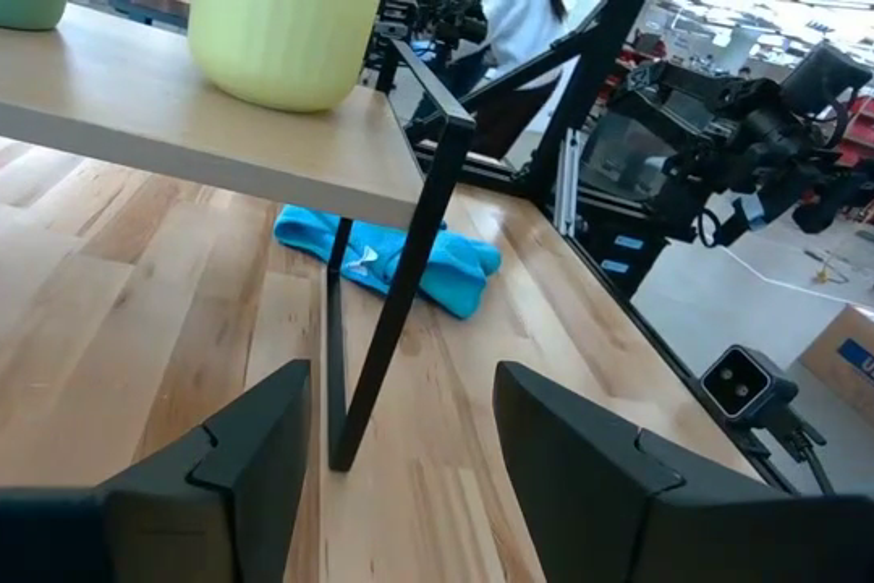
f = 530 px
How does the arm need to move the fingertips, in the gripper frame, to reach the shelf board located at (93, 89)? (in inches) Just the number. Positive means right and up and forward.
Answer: [-4.4, 2.4, 4.5]
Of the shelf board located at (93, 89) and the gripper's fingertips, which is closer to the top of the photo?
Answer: the shelf board located at (93, 89)
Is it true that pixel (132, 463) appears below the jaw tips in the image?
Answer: yes
